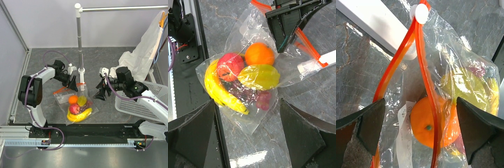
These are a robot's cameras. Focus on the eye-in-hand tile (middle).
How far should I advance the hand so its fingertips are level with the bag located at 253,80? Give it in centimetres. 11.9 cm
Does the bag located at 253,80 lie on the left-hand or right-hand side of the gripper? Right
